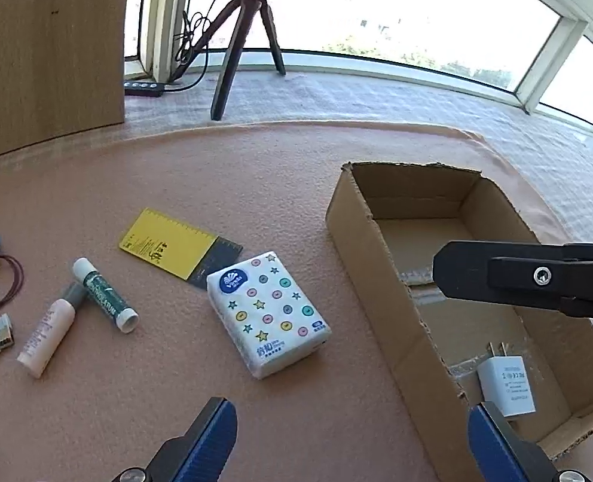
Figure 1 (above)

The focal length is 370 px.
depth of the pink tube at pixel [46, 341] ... 0.194 m
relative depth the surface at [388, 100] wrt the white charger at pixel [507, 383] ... 0.366 m
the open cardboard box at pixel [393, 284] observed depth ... 0.225 m
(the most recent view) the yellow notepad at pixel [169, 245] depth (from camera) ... 0.282 m
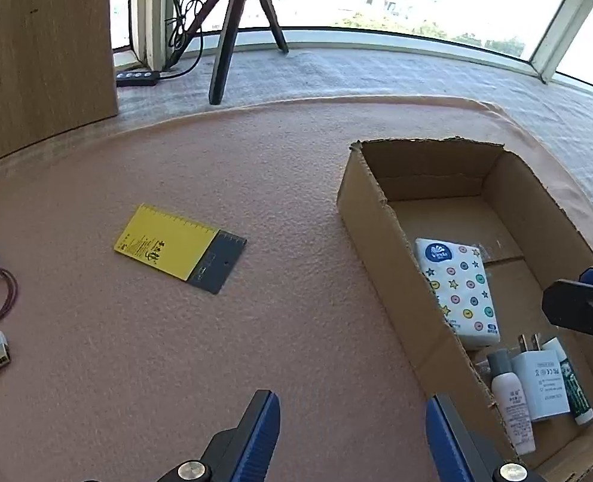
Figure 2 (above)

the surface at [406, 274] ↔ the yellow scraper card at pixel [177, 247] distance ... 0.160 m
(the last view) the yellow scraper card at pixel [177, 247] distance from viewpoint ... 0.259 m
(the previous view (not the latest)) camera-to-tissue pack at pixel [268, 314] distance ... 0.225 m
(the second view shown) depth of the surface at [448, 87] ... 0.536 m
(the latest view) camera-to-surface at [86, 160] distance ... 0.317 m
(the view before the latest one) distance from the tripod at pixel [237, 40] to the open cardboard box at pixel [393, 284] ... 0.351 m
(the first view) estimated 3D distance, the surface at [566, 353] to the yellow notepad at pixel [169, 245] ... 0.351 m
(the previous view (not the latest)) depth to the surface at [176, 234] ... 0.292 m
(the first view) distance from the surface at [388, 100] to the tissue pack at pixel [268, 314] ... 0.485 m
